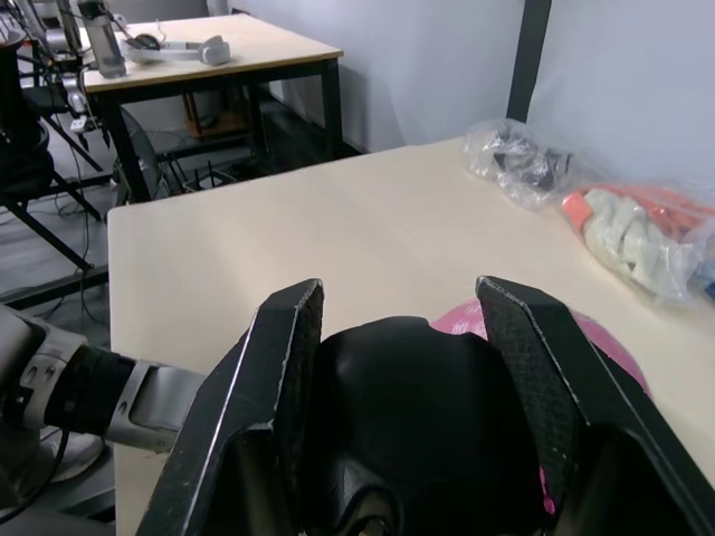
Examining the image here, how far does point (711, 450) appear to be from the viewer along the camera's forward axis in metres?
0.387

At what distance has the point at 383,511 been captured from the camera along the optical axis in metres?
0.061

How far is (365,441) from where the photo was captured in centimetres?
6.7

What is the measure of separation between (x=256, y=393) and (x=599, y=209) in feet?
2.172

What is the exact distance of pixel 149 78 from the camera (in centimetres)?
131.9

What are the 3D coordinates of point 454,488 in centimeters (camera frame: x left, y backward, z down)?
(-1.4, -6.2, 3.3)

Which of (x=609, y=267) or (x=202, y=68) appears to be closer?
(x=609, y=267)

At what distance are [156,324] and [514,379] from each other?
0.542 metres

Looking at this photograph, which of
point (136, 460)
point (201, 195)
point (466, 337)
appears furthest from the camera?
point (201, 195)

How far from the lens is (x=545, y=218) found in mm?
699

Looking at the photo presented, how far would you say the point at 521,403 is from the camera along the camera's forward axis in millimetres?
76

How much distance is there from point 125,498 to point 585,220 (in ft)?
2.096

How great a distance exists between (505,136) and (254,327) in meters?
0.813

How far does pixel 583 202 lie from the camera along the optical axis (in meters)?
0.640

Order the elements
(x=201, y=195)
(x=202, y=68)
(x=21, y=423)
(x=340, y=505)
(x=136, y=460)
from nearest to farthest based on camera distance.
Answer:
1. (x=340, y=505)
2. (x=21, y=423)
3. (x=136, y=460)
4. (x=201, y=195)
5. (x=202, y=68)

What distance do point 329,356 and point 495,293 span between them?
0.036 metres

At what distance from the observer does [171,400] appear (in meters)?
0.327

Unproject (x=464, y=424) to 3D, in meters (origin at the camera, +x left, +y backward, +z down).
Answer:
(-0.017, -0.069, 0.026)

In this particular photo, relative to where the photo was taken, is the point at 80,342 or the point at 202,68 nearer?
the point at 80,342

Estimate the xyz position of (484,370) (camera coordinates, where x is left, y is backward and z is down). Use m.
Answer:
(-0.023, -0.080, 0.020)

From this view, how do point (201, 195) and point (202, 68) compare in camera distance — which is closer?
point (201, 195)

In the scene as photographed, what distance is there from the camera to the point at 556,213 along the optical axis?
0.703 m
